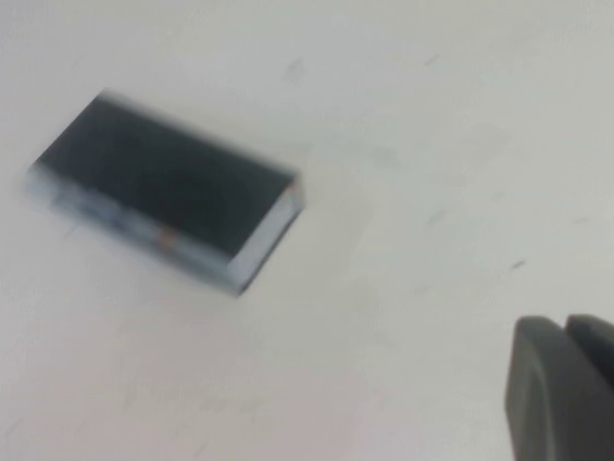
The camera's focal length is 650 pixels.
the spot at pixel [475, 243] z-depth	0.409 m
nearer to lens (the spot at pixel [589, 189] / the spot at pixel [372, 86])	the spot at pixel [589, 189]
range the spot at pixel [475, 243] to the spot at pixel [540, 213]	0.047 m
the spot at pixel [540, 213] camera range	0.415 m
farther from lens, the spot at pixel [290, 24] or the spot at pixel [233, 334]	the spot at pixel [290, 24]
